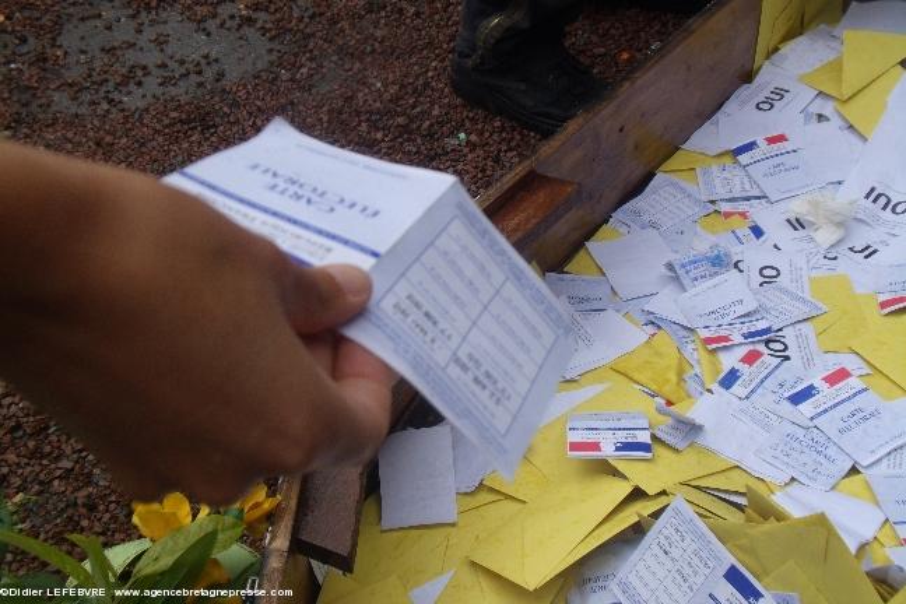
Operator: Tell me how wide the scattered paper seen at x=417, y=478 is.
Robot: Roughly 8.4 cm.
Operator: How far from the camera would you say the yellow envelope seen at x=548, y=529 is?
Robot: Roughly 107.6 cm.
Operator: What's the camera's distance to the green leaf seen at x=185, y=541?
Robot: Roughly 98.5 cm.
